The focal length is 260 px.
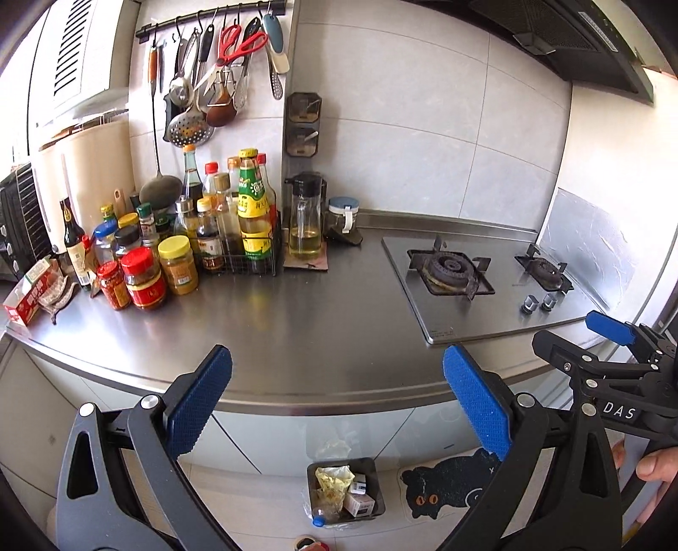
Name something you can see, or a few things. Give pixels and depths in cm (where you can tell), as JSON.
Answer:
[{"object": "wall rail", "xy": [212, 15]}, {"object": "red-and-white carton", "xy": [28, 299]}, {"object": "gas hob", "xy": [487, 279], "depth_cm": 60.6}, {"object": "small grey trash bin", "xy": [376, 468]}, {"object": "yellow wrapper", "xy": [332, 475], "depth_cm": 58.7}, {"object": "cat-shaped mat", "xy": [448, 488]}]

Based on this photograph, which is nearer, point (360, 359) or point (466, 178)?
point (360, 359)

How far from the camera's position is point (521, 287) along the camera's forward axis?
594mm

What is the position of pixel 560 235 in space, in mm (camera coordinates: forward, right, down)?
(761, 887, -149)

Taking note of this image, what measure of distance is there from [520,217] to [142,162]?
131.9 centimetres

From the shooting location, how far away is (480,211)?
835 millimetres

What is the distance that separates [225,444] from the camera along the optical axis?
49.8 centimetres

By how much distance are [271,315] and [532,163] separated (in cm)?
102.6

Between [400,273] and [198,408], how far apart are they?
22.01 inches

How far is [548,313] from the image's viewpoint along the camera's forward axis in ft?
1.663

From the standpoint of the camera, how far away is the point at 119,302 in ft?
1.297

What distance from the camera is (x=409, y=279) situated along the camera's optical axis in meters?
0.575

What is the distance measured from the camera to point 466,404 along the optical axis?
0.085 meters

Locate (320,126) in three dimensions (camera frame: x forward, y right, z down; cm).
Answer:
(63.9, -5.1, -40.4)

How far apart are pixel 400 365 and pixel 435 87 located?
73.8cm

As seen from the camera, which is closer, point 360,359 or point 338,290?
point 360,359

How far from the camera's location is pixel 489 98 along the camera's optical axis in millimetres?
594

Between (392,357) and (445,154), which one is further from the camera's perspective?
(445,154)
